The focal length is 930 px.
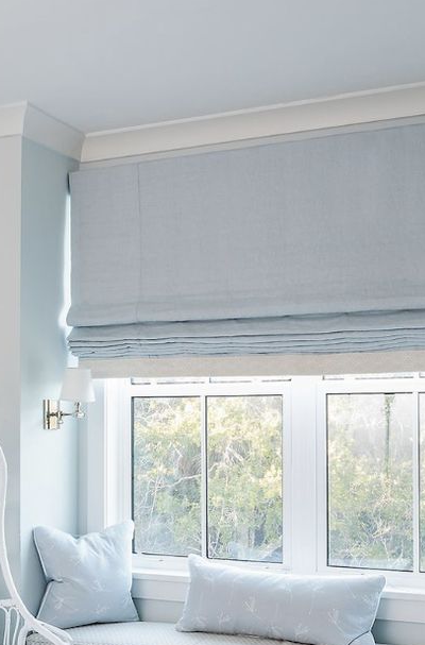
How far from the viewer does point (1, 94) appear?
147 inches

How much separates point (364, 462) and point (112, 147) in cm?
181

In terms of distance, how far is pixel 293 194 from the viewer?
385 centimetres

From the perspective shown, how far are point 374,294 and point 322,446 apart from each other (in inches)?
27.5

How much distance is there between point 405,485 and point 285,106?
1.61 meters

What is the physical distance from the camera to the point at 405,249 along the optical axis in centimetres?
362

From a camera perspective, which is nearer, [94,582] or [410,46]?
[410,46]

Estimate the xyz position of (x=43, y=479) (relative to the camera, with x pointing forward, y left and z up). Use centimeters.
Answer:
(397, 74, -68)

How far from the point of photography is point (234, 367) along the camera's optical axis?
391 centimetres

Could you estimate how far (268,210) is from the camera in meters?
3.89

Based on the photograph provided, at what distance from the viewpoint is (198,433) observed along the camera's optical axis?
13.7 feet

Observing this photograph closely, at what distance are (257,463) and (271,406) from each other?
260 mm

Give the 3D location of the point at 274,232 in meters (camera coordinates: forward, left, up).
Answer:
(3.86, -0.25, 0.37)

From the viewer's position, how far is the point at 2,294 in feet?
12.9

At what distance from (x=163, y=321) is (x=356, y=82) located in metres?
1.25

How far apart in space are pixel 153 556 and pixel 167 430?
582mm

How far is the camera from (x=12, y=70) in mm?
3471

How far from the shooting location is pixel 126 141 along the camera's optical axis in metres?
4.23

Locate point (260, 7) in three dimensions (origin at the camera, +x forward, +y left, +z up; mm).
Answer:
(2948, -146, 954)

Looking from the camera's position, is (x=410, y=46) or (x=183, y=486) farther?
(x=183, y=486)
